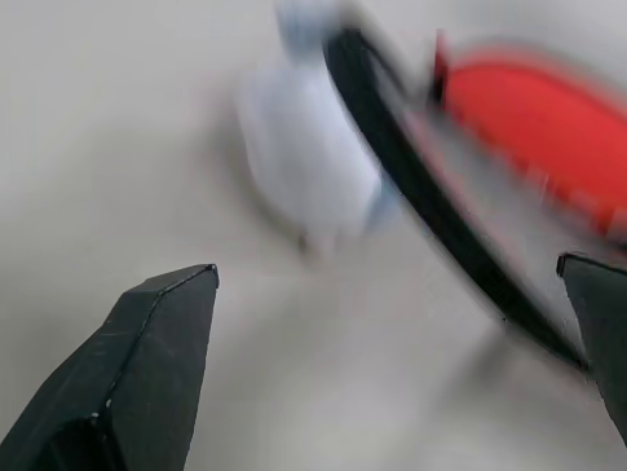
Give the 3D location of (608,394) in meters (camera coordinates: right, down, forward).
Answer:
(0.051, 0.028, 0.086)

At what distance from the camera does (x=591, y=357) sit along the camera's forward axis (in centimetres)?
9.2

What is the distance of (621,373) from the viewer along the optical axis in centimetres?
8.1

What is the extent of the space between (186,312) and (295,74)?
12.4 centimetres

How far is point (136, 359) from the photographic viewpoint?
0.226ft

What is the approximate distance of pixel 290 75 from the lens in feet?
0.617

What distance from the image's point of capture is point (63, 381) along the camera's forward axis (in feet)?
0.213

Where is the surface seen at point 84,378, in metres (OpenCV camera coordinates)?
(-0.028, 0.018, 0.065)

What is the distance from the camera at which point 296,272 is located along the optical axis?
0.207 meters

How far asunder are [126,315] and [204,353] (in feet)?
0.084

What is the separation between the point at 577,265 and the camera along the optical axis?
99 mm

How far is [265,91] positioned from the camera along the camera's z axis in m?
0.191

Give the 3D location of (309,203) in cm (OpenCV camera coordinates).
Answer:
(-0.1, -1.2, 19.3)

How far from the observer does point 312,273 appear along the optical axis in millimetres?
208
